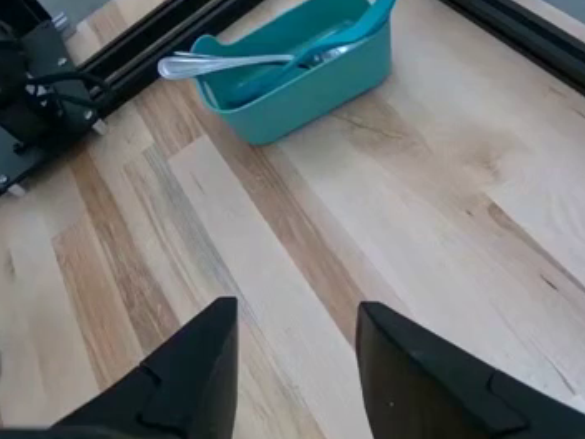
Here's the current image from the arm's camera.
What is the true 3D distance from pixel [421, 268] to the teal bin at [290, 44]?
1. 61.8 cm
2. 37.9 cm
3. 23.2 cm
4. 14.2 cm
3
how far between pixel [296, 88] and pixel [431, 173]
1. 24.8 cm
2. 11.6 cm
2
pixel [464, 258] further from lens than the teal bin at [290, 44]
1. Yes
2. No
2
What's the difference between how far pixel [147, 291] is and how far pixel [183, 371] is from the camera?
1. 19.5 cm
2. 6.1 cm
3. 10.9 cm
4. 34.9 cm
4
For this image, determine the depth of pixel [431, 173].
1. 39.0 cm
2. 25.7 cm
1
Tell me the distance between pixel [464, 258] and pixel [147, 291].
1. 23.7 cm
2. 11.3 cm
3. 5.4 cm
4. 2.6 cm
1
How far away does pixel [421, 268] sit from the point where this was shot?
1. 35.9 cm
2. 65.2 cm
1
From the viewpoint of this shot, is pixel [92, 365] under 16 cm away?
1. Yes
2. No
2
